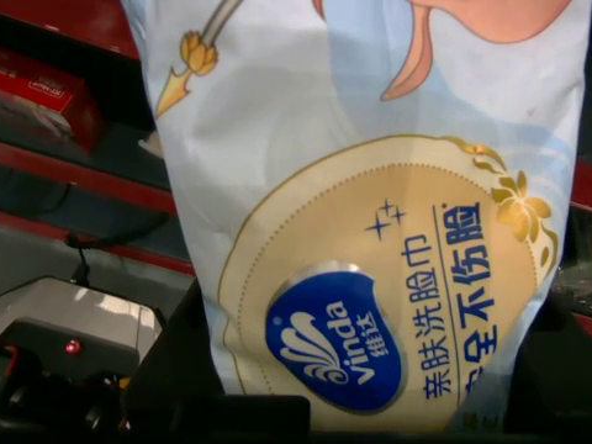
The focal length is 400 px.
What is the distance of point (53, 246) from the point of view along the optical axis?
43.59 inches

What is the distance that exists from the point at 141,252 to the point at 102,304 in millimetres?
172

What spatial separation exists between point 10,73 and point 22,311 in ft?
2.172

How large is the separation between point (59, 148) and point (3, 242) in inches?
22.50

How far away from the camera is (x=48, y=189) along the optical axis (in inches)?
41.31

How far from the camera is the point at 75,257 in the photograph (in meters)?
1.108

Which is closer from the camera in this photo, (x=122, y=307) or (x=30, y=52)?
(x=30, y=52)

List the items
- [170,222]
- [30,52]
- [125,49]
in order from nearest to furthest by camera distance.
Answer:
[125,49], [30,52], [170,222]

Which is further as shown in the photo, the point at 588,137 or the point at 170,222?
the point at 170,222

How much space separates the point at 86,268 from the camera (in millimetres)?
1095

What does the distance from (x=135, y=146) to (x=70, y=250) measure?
21.65 inches

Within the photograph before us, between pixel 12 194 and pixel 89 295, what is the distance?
309mm

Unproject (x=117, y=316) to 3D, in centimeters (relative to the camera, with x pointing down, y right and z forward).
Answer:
(24.3, -45.4, 106.4)

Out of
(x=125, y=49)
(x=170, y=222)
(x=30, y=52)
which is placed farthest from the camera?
(x=170, y=222)

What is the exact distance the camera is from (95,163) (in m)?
0.703

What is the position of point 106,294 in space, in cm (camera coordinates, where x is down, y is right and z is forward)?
(19.0, -49.5, 109.4)

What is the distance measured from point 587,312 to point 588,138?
22.37 inches

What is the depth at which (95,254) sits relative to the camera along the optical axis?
3.649 ft

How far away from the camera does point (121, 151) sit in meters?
0.711

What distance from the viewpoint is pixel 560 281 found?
0.717 metres

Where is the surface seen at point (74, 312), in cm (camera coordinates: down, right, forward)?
(22.7, -55.0, 104.4)

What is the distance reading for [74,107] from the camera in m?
0.614

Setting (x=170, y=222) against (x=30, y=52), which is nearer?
(x=30, y=52)
